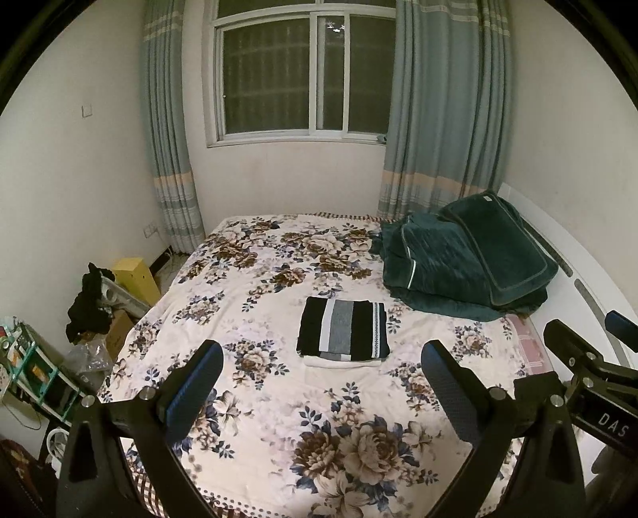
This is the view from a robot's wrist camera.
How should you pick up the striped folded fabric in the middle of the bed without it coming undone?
Slide one jaw of each gripper under opposite edges, grip all the layers gently, and lift it slowly while keeping it level.

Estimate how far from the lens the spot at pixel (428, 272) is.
Approx. 0.896 m

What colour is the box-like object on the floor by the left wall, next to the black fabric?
It is yellow.

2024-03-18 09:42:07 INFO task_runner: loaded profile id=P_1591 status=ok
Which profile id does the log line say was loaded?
P_1591

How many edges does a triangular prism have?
Nine edges

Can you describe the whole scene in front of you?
I'm looking at a bedroom with a bed covered in a floral sheet, with folded fabrics lying on top of it. Behind it is a window with long curtains on both sides, and assorted items are piled along the left wall. Two dark gripper arms reach in from the bottom of the view.

